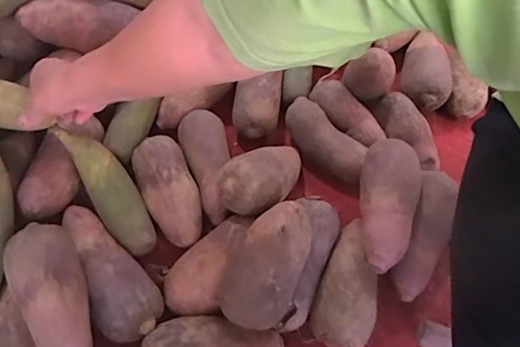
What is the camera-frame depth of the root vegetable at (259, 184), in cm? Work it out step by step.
Opposite edges: (217, 179), (298, 179)
Actual size across the line of sight: about 10.6 cm
Size in pixels = 298 - 217 = 81 px
Focal length: about 460 px
Depth = focal length * actual size / size in pixels = 460 * 10.6 / 81 = 60.2 cm
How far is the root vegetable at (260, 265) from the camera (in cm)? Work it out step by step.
Opposite edges: (287, 201), (244, 328)
Actual size across the line of sight: about 15.3 cm
Size in pixels = sqrt((287 - 244)^2 + (328 - 201)^2) = 134 px
Depth = focal length * actual size / size in pixels = 460 * 15.3 / 134 = 52.5 cm
